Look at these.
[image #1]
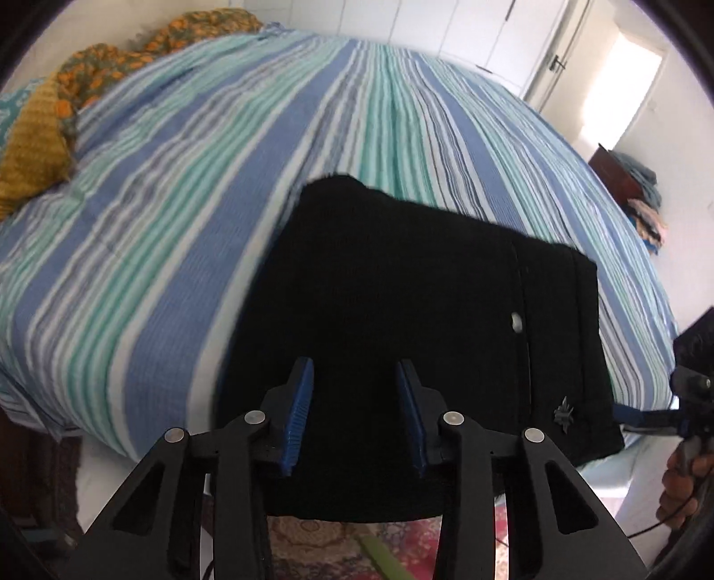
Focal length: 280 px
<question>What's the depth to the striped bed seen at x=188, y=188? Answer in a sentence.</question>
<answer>From the lens, the striped bed seen at x=188, y=188 is about 25.6 centimetres away.</answer>
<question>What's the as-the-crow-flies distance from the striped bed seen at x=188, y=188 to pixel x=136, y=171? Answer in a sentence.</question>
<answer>A straight line from the striped bed seen at x=188, y=188 to pixel x=136, y=171 would be 11.2 centimetres long.</answer>
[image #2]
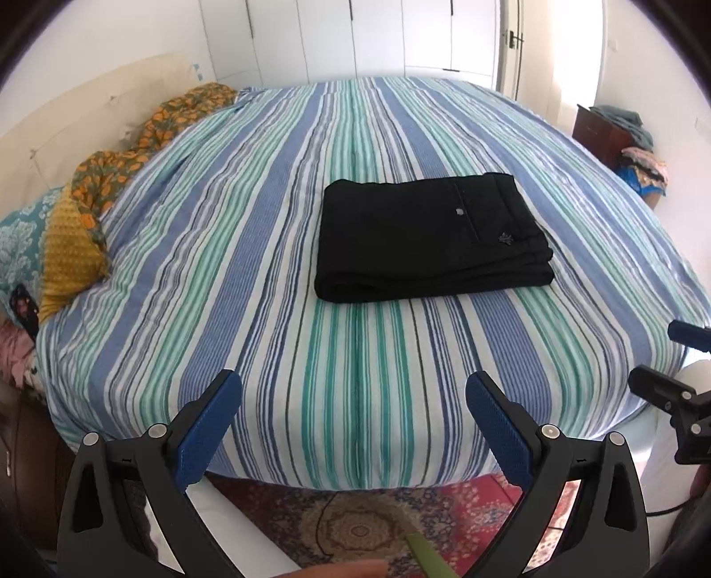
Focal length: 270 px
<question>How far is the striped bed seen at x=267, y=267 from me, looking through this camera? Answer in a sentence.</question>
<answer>Along the camera's viewing axis, the striped bed seen at x=267, y=267 is 37.0 centimetres out.</answer>
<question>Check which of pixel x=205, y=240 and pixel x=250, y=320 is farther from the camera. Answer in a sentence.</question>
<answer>Measured from the camera, the farther of pixel x=205, y=240 and pixel x=250, y=320 is pixel x=205, y=240.</answer>
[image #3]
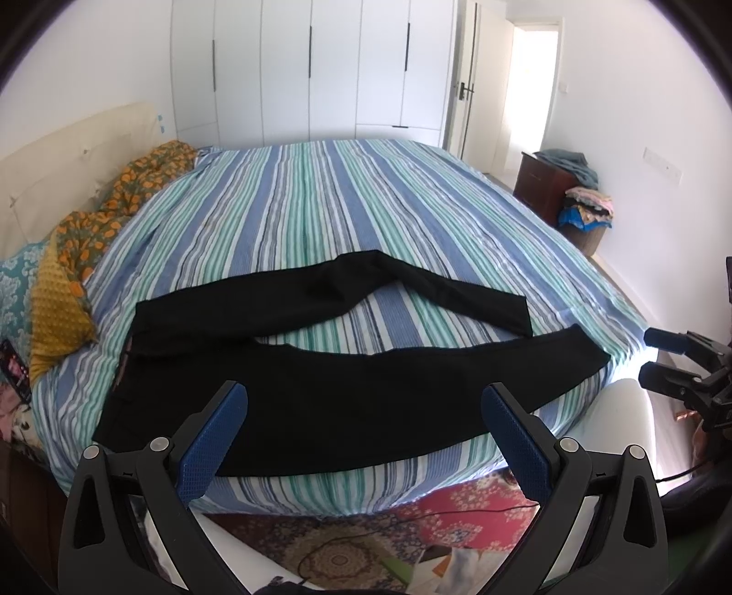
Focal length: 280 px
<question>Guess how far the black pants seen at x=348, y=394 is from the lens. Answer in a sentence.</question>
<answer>The distance from the camera to the black pants seen at x=348, y=394 is 39.1 centimetres.</answer>
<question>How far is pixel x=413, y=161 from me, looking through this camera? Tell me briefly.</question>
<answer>Pixel x=413, y=161 is at a depth of 126.1 centimetres.</answer>
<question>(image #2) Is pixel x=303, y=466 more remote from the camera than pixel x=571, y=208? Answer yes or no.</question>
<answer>No</answer>
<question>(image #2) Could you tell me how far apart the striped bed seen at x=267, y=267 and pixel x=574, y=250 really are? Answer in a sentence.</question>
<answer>Taking depth into account, the striped bed seen at x=267, y=267 and pixel x=574, y=250 are 48.2 centimetres apart.</answer>
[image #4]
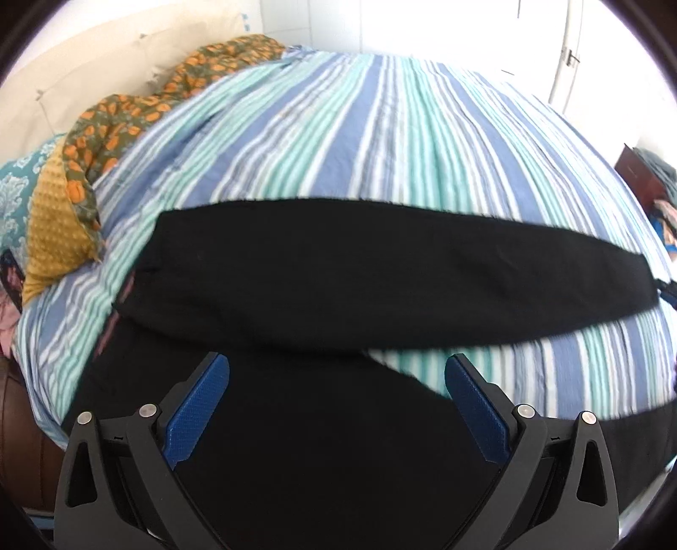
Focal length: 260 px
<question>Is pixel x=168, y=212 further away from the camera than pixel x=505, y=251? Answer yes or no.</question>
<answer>Yes</answer>
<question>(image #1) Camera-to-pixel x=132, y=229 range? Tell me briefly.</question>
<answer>Pixel x=132, y=229 has a depth from the camera of 21.3 centimetres.</answer>
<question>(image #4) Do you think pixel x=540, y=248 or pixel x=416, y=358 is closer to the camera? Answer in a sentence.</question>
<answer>Of pixel x=540, y=248 and pixel x=416, y=358, nearest the camera position is pixel x=416, y=358.</answer>
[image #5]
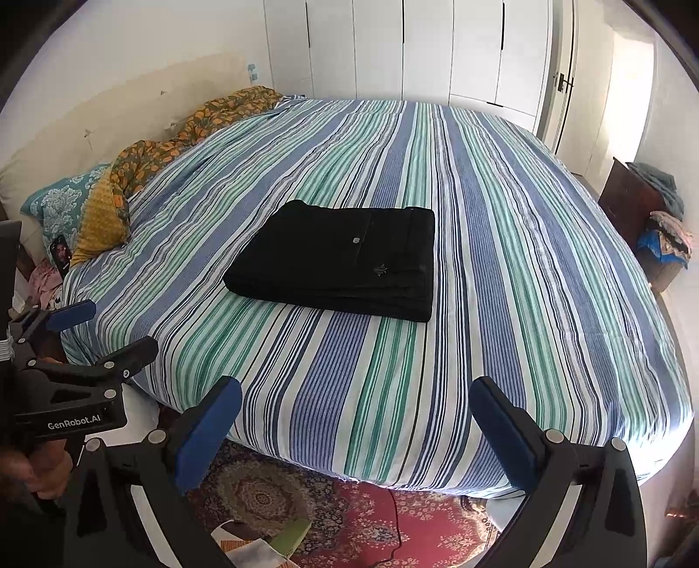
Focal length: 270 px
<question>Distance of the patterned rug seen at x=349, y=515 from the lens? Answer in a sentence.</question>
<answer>The distance between the camera and the patterned rug seen at x=349, y=515 comes out to 55.8 centimetres.</answer>
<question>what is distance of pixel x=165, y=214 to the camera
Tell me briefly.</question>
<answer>Pixel x=165, y=214 sits 61.3 centimetres from the camera.</answer>
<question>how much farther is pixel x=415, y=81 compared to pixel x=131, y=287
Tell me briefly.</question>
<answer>The extra depth of pixel x=415, y=81 over pixel x=131, y=287 is 118.0 centimetres.</answer>
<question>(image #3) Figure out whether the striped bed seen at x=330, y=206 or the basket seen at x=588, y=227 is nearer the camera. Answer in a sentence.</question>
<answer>Of the striped bed seen at x=330, y=206 and the basket seen at x=588, y=227, the one nearer the lens is the striped bed.</answer>
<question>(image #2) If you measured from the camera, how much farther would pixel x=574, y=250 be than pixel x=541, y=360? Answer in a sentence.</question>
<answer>Relative to the camera, pixel x=574, y=250 is deeper than pixel x=541, y=360 by 9.7 centimetres.</answer>
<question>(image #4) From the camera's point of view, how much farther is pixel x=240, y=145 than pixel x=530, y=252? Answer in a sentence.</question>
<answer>Along the optical axis, pixel x=240, y=145 lies beyond pixel x=530, y=252 by 14.7 centimetres.</answer>
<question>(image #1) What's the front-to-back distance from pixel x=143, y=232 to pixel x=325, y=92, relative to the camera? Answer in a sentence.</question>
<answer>From the camera, pixel x=325, y=92 is more distant than pixel x=143, y=232 by 22.8 centimetres.</answer>
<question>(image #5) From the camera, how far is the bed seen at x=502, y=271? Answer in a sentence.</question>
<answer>In camera coordinates, the bed seen at x=502, y=271 has a depth of 41.4 centimetres.</answer>
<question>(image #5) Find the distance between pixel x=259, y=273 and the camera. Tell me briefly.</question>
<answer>From the lens, pixel x=259, y=273 is about 39.0 centimetres away.</answer>
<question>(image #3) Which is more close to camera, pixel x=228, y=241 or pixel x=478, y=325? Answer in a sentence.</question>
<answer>Checking pixel x=228, y=241 against pixel x=478, y=325, the one with less depth is pixel x=478, y=325.</answer>
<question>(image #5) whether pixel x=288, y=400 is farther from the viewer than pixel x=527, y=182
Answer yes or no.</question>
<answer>No</answer>
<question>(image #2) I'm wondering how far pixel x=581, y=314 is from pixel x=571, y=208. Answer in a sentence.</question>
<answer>The segment joining pixel x=571, y=208 and pixel x=581, y=314 has a length of 29.3 centimetres.</answer>
